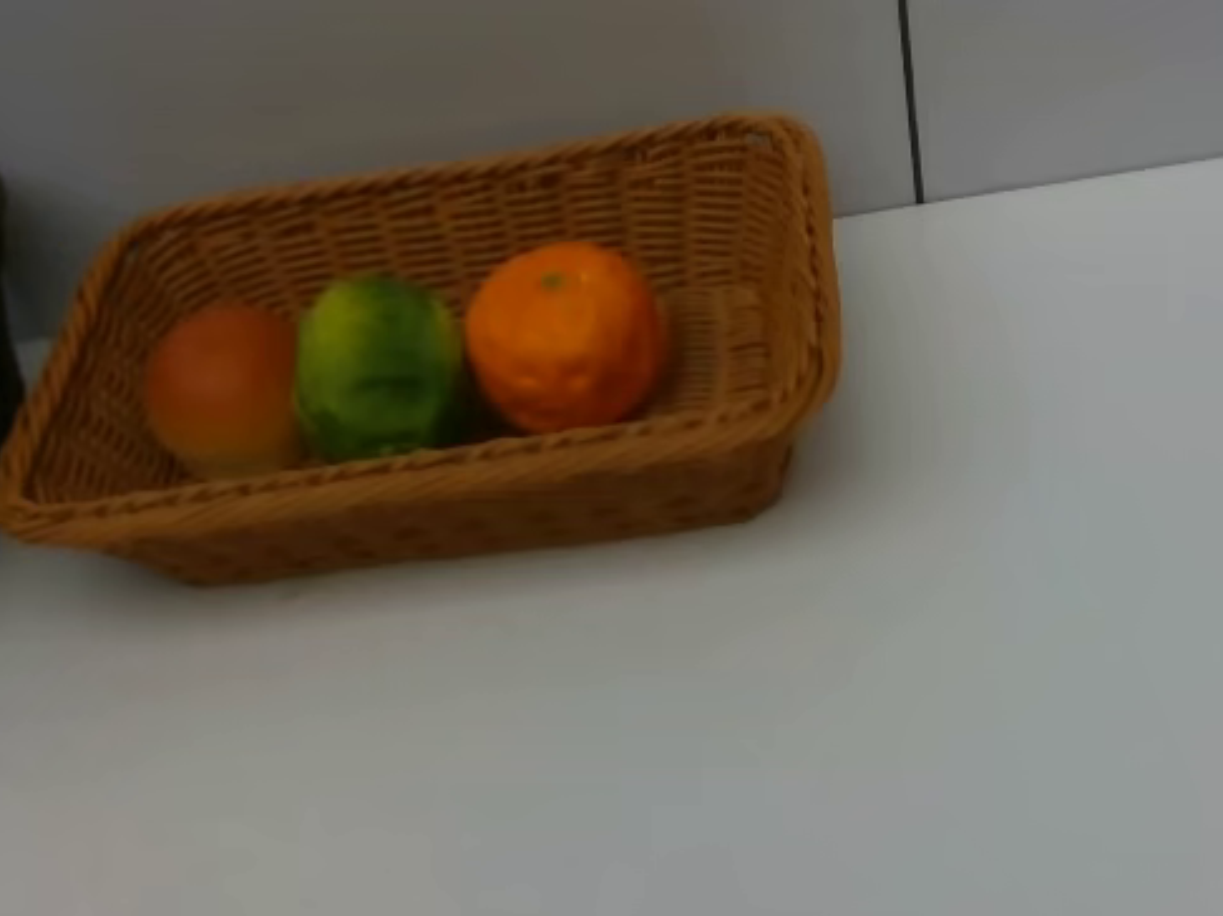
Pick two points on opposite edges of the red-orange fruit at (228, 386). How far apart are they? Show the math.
Real size ≈ 5.5 cm
Endpoints: (144, 389), (292, 385)
Size in the image = √((292 - 144)² + (389 - 385)²) = 148 px
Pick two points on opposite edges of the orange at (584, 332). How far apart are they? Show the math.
Real size ≈ 7.2 cm
Endpoints: (472, 361), (663, 313)
Size in the image = √((663 - 472)² + (361 - 313)²) = 197 px
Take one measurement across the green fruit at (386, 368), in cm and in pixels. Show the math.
Real size ≈ 5.7 cm
Endpoints: (295, 368), (464, 368)
Size in the image = 464 - 295 = 169 px
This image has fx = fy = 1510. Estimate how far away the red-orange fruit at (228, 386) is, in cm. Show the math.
Distance from the camera = focal length · real size / size in the image = 1510 · 5.5 / 148 = 56.1 cm
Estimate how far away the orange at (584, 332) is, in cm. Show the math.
Distance from the camera = focal length · real size / size in the image = 1510 · 7.2 / 197 = 55.2 cm
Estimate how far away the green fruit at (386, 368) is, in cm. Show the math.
Distance from the camera = focal length · real size / size in the image = 1510 · 5.7 / 169 = 50.9 cm
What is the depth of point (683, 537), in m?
0.547
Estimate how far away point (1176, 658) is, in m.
0.474
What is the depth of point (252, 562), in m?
0.542
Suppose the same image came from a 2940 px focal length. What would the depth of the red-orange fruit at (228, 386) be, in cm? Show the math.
Distance from the camera = focal length · real size / size in the image = 2940 · 5.5 / 148 = 109.3 cm
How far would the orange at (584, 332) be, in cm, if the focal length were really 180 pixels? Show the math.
Distance from the camera = focal length · real size / size in the image = 180 · 7.2 / 197 = 6.6 cm
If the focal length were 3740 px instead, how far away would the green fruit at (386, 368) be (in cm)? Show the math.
Distance from the camera = focal length · real size / size in the image = 3740 · 5.7 / 169 = 126.1 cm
